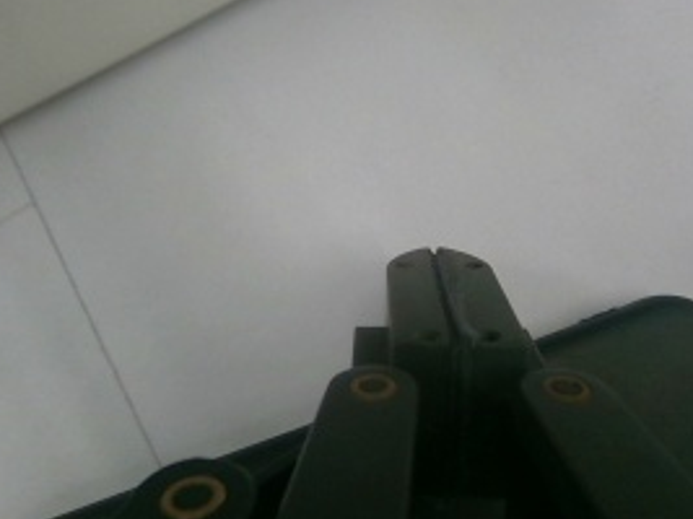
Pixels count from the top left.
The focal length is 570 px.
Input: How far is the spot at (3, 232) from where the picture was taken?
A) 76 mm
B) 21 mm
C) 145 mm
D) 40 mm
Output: C
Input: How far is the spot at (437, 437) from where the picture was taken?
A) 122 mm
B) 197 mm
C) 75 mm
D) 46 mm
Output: C
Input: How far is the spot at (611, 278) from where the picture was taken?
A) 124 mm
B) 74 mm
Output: A
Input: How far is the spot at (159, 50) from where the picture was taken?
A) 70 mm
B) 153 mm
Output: B
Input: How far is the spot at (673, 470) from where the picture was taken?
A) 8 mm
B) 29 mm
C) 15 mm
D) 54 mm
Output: D
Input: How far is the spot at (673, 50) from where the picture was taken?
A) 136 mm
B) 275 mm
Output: A
